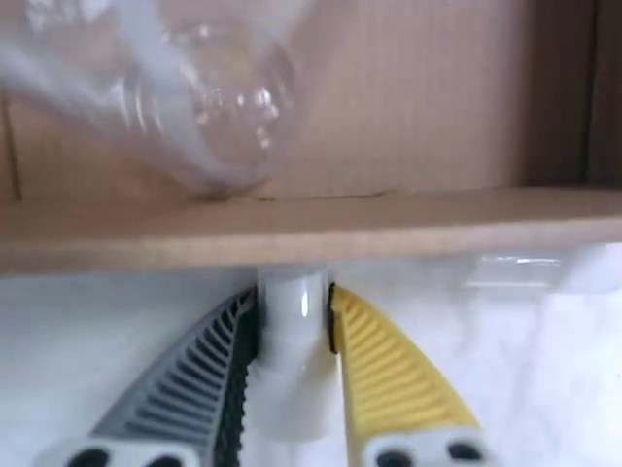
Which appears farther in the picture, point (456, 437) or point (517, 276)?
point (517, 276)

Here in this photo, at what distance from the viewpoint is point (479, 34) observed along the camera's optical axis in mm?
131

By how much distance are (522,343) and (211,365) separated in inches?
4.00

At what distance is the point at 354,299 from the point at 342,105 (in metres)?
0.056

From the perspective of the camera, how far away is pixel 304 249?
2.85 inches

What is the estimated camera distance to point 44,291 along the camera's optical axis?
123 millimetres

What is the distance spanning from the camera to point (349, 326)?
11.5 centimetres

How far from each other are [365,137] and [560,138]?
6.3cm

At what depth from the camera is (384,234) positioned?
7.4 centimetres

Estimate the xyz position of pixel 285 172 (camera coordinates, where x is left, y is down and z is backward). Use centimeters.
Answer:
(0.8, -1.8, -12.7)

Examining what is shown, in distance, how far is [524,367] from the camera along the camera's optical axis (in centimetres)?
14.5

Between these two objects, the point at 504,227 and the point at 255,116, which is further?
the point at 255,116

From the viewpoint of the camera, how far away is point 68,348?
0.125 meters

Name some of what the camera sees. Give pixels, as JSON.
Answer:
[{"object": "clear bottle", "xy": [219, 117]}, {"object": "cardboard box", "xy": [293, 234]}]

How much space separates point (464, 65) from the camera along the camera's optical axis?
13.2 cm

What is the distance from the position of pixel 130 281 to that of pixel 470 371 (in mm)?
109

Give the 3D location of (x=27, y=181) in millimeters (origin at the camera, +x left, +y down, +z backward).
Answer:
(77, -14, -119)
